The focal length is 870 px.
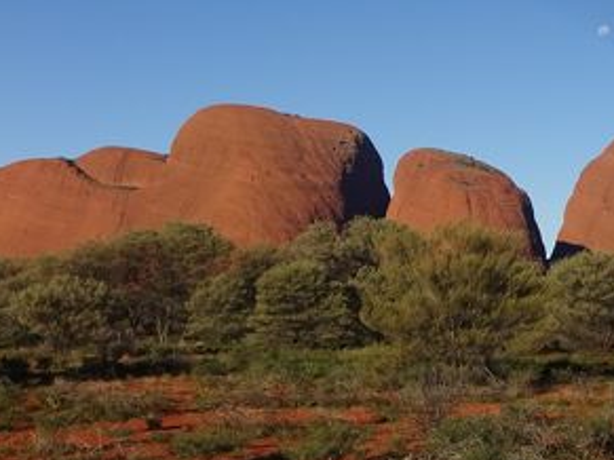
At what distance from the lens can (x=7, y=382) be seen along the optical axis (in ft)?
72.0

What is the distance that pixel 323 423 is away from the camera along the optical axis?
16.4 m

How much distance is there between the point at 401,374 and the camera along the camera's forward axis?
74.1 feet

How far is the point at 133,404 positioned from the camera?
61.6 feet

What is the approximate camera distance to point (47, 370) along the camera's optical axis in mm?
26399

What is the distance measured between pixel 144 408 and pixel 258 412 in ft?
7.91

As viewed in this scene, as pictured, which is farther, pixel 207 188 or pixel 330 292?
pixel 207 188

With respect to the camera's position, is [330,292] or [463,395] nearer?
[463,395]

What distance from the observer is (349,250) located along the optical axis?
52.9m

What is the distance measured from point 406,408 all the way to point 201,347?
20.1 metres

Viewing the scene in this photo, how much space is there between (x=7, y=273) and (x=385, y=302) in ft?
101

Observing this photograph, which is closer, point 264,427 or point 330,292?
point 264,427

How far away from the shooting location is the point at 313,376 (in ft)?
78.0

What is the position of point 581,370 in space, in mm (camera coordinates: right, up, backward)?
(8501, -4392, -26594)

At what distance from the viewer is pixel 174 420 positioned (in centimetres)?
1760

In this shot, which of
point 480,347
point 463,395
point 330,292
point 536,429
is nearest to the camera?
point 536,429

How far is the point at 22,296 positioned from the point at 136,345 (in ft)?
19.5

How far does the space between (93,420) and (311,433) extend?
5348 millimetres

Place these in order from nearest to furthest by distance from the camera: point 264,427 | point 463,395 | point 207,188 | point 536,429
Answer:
point 536,429 → point 264,427 → point 463,395 → point 207,188

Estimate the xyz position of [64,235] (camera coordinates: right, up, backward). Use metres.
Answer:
(-21.30, -0.32, -82.96)

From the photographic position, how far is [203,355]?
31.8 meters

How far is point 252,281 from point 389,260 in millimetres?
18592

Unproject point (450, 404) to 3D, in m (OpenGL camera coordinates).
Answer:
(3.06, -3.68, -18.58)
